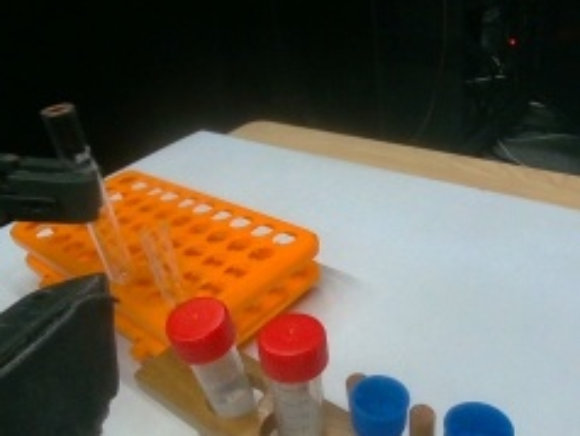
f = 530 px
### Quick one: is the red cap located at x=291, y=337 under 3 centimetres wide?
Yep

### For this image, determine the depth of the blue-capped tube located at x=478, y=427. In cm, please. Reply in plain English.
The distance from the camera to the blue-capped tube located at x=478, y=427 is 13.0 centimetres.

